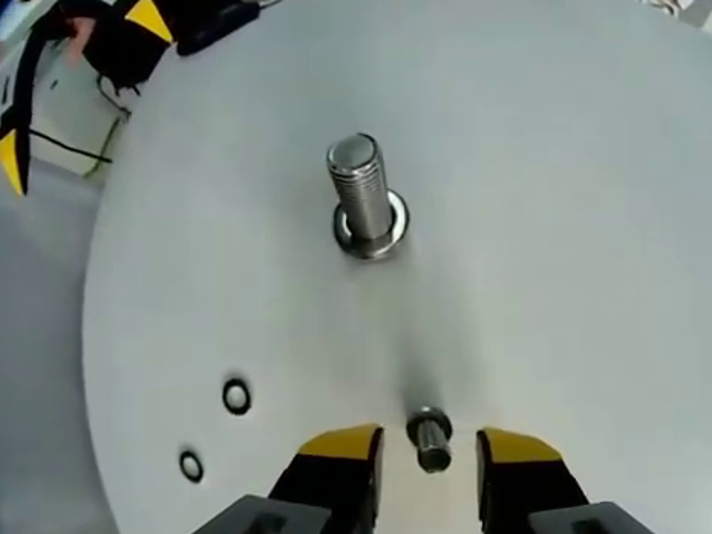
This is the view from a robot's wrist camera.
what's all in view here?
a big bolt and a smaller one standing on a round pale tabletop, two small dark rings, the black and yellow gripper jaws, and some black and yellow gear with cables at the top left.
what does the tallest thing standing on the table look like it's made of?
it looks like shiny silver metal, maybe steel.
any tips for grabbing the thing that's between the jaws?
keep the jaws centred around it and close them gently so it doesn't tip over.
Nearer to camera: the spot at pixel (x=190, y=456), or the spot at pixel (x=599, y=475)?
the spot at pixel (x=599, y=475)
